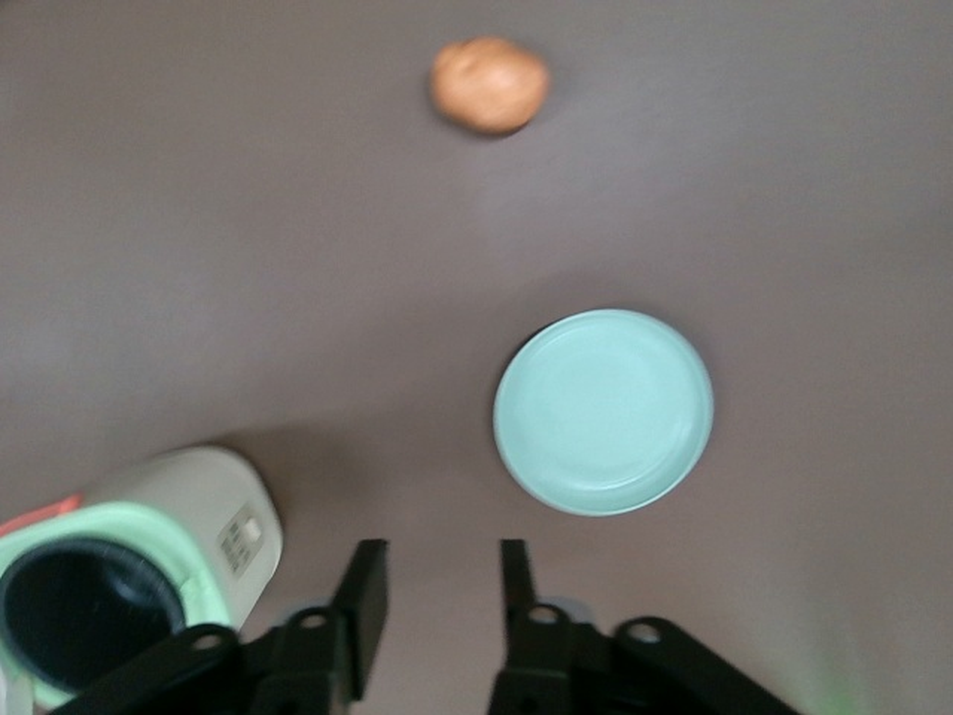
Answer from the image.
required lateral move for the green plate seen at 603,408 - right
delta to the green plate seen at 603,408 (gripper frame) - 123 mm right, 45 mm down and 392 mm forward
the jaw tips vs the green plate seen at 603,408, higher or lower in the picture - lower
